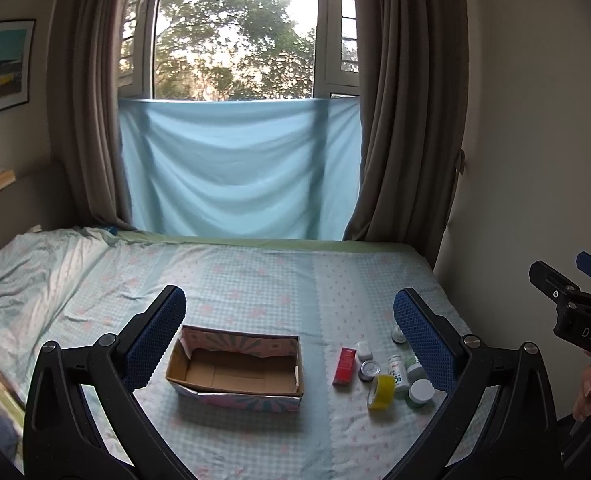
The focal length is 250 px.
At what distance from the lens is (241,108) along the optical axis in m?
1.018

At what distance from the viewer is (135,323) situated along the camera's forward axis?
0.263 feet

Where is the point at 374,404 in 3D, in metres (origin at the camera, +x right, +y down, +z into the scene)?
(0.186, 0.394, 0.468)

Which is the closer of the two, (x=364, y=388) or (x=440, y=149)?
(x=364, y=388)

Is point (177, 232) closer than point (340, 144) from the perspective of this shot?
No

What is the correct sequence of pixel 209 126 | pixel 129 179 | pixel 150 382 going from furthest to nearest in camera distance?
pixel 129 179
pixel 209 126
pixel 150 382

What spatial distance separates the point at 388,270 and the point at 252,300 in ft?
1.790

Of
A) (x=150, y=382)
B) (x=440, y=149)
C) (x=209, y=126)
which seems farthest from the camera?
(x=209, y=126)

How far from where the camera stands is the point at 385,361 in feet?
2.044

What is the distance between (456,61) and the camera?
2.173 ft

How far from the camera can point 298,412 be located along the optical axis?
501 millimetres

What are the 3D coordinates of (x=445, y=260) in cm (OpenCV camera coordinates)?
(75.1, 11.5, 107.6)

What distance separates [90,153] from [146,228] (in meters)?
0.623

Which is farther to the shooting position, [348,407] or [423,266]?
[423,266]

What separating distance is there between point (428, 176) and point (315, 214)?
61.7 centimetres

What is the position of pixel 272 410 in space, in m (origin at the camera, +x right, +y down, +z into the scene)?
(-0.052, 0.415, 0.494)

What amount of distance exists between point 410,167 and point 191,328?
100.9 cm

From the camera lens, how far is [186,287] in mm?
833

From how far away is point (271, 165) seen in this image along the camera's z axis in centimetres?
116.5

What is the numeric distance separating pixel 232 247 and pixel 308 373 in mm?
633

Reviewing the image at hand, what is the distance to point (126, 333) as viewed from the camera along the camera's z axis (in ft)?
0.240

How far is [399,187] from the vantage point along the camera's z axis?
100.5 centimetres

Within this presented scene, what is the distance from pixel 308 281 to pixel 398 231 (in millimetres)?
550
